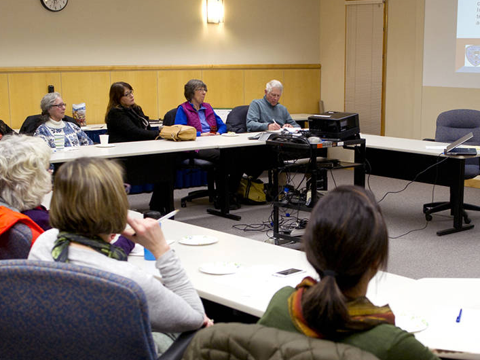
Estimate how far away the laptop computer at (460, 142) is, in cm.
572.3
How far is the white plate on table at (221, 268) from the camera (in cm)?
260.5
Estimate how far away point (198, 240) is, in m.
3.05
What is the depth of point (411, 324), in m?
2.01
